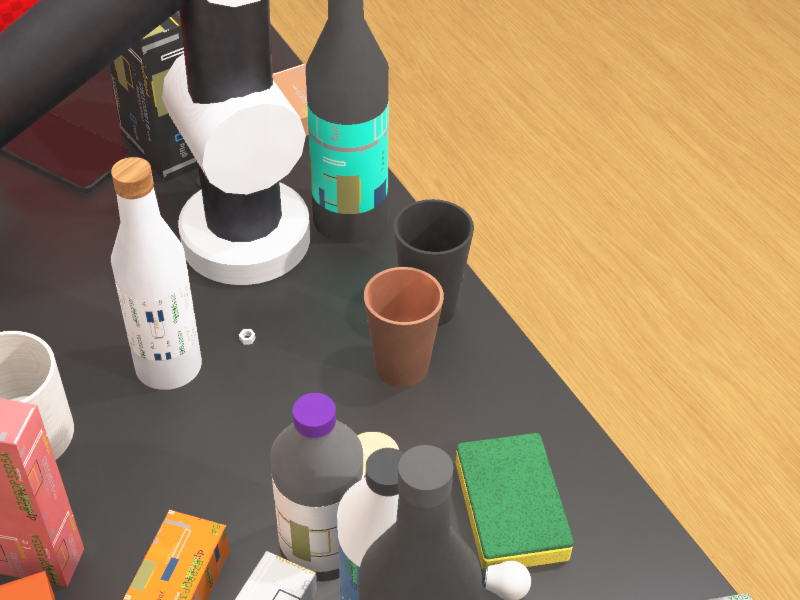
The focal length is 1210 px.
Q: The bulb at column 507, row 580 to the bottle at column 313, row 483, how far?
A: 0.177 metres
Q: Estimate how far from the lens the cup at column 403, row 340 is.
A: 1.029 metres
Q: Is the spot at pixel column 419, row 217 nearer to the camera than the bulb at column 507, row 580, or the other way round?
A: the bulb at column 507, row 580
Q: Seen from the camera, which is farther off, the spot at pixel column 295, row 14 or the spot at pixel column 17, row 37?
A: the spot at pixel column 295, row 14
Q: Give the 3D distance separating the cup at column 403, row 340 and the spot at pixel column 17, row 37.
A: 0.404 metres
